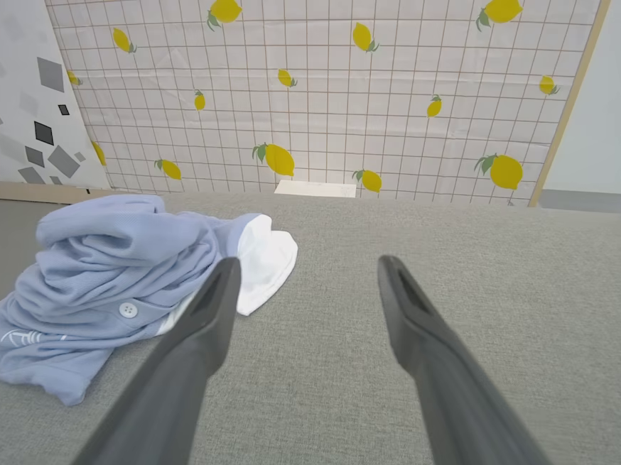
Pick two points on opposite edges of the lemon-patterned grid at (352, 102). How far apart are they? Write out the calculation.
True size ≈ 122.8 cm
Opposite edges: (79, 102), (565, 102)
Size in pixels = 565 - 79 = 486 px
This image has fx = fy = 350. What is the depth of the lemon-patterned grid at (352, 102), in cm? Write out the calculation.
Depth = focal length * true size / size in pixels = 350 * 122.8 / 486 = 88.4 cm
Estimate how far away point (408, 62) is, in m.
0.764
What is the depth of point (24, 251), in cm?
101.4
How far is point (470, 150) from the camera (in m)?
0.849
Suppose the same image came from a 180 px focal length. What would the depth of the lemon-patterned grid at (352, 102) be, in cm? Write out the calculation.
Depth = focal length * true size / size in pixels = 180 * 122.8 / 486 = 45.5 cm
